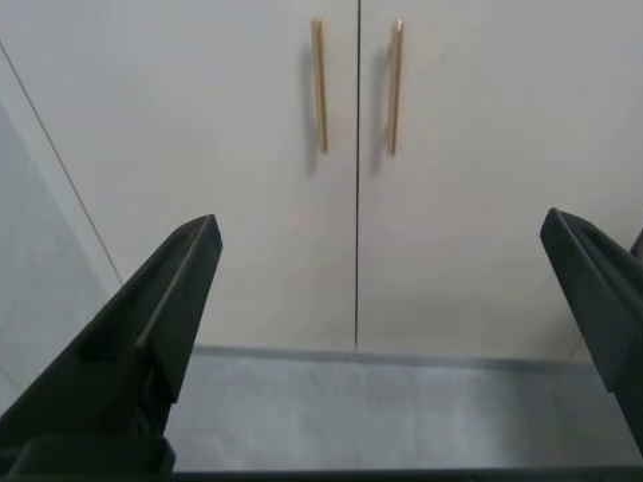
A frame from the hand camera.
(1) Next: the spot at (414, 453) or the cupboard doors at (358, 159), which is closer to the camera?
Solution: The cupboard doors at (358, 159).
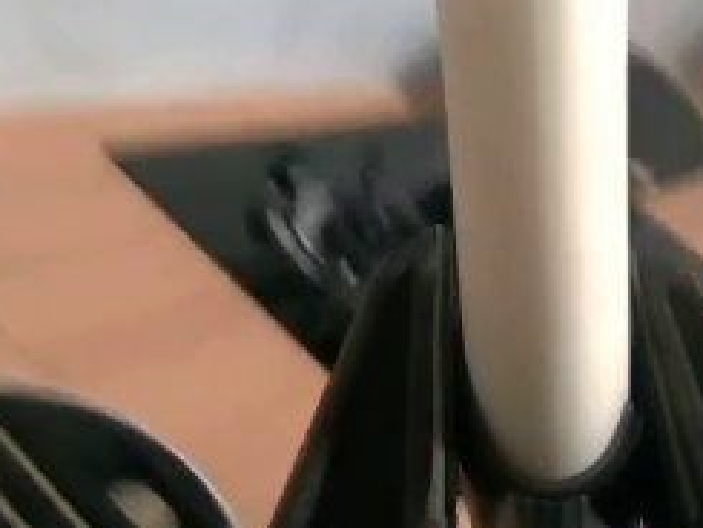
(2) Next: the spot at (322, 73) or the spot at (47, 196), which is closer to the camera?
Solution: The spot at (47, 196).
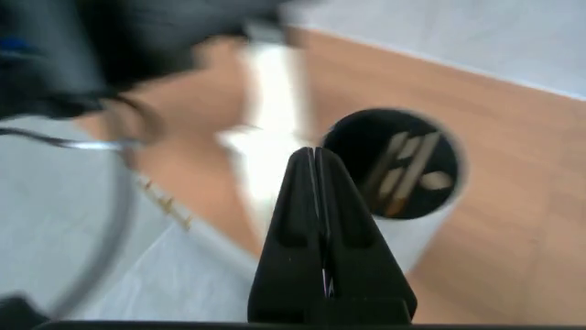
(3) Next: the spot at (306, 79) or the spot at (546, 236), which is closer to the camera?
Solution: The spot at (546, 236).
